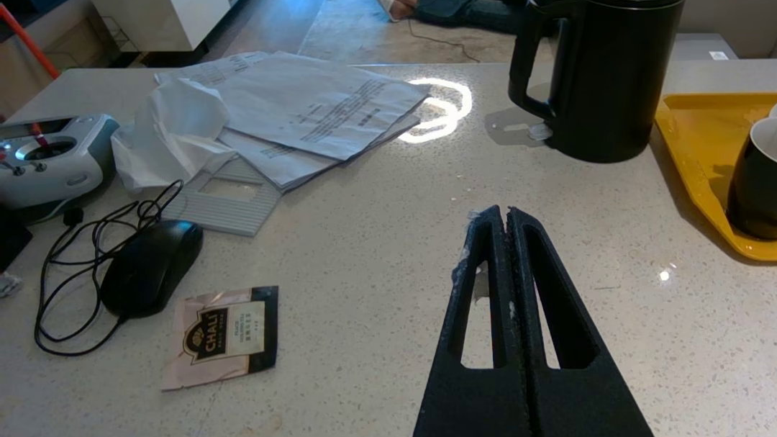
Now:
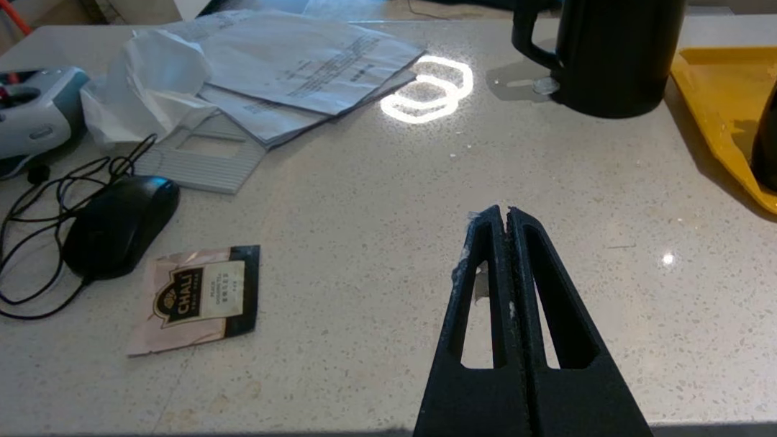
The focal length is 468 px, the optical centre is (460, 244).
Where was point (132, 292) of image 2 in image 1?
[163, 330]
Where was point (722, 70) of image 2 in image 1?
[704, 115]
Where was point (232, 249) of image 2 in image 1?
[253, 290]
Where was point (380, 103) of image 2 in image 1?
[386, 147]
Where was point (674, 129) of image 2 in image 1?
[658, 173]
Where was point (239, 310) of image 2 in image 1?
[260, 348]
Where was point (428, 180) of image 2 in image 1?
[431, 223]
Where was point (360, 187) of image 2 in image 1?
[369, 230]
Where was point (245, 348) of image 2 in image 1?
[267, 384]
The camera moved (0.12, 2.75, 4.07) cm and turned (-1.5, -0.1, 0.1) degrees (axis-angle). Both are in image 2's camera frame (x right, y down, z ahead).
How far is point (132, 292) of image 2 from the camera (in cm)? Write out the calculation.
In image 1: (163, 330)
Lens distortion: small
With the camera's turn undone = (163, 330) rotated by (1.5, 0.1, -0.1) degrees = (166, 318)
Shift in x = 166 - 132 = 34 px
Pixels from centre = 166 - 460 = -294 px
Depth = (focal length · move right - pixels from centre · move ahead) / shift = (468 · 0.12 - (-294) · 4.07) / 34 = (56.16 - (-1196.58)) / 34 = 1252.74 / 34 = 36.8 cm
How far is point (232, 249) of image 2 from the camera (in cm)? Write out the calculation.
In image 1: (253, 290)
Lens distortion: small
With the camera's turn undone = (253, 290) rotated by (1.5, 0.1, -0.1) degrees = (255, 278)
Shift in y = 278 - 249 = 29 px
Pixels from centre = 278 - 244 = 34 px
Depth = (focal length · move down - pixels from centre · move ahead) / shift = (468 · 2.75 - 34 · 4.07) / 29 = (1287 - 138.38) / 29 = 1148.62 / 29 = 39.6 cm
